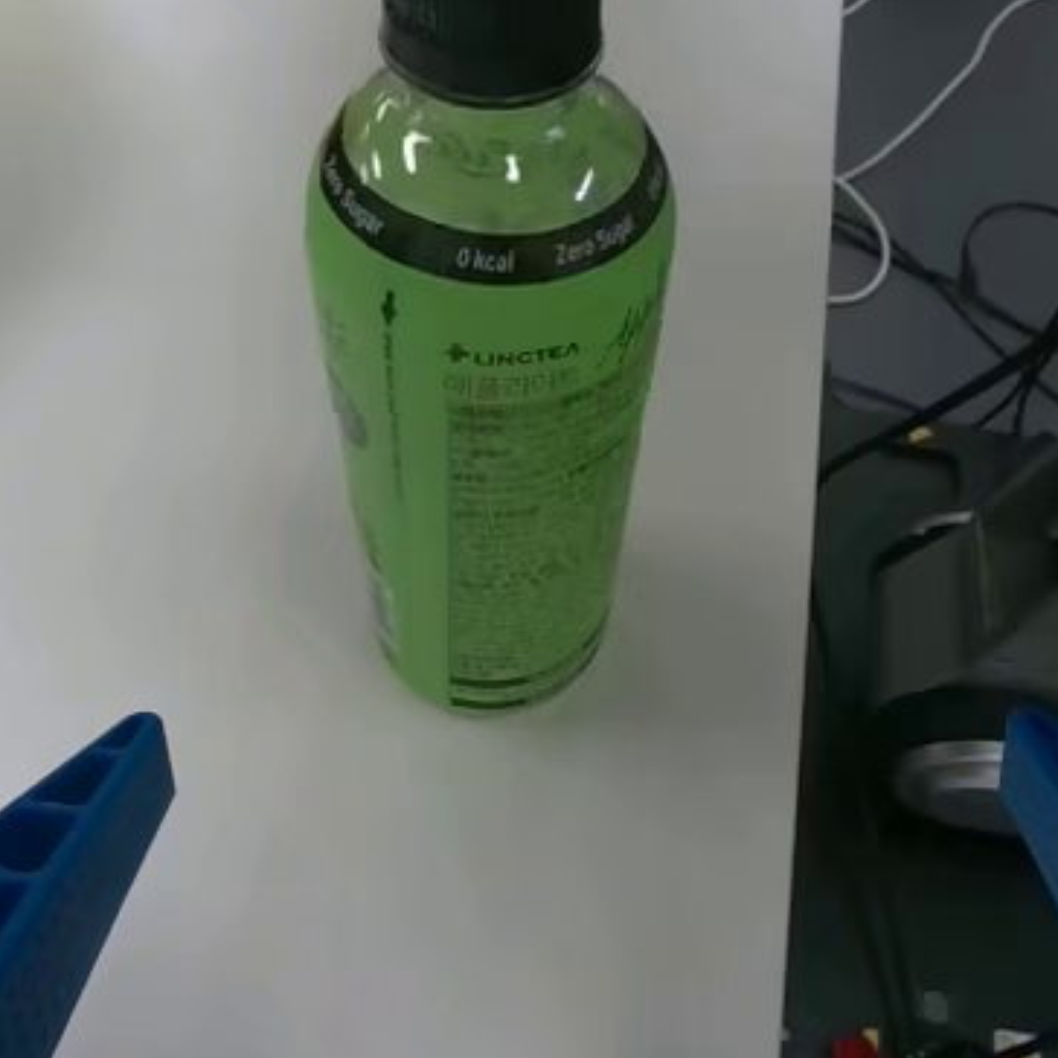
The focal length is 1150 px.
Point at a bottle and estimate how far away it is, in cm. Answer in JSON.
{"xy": [489, 260], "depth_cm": 17.0}
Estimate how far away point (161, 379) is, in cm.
35.8
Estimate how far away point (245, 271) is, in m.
0.388
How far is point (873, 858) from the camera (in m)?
0.785
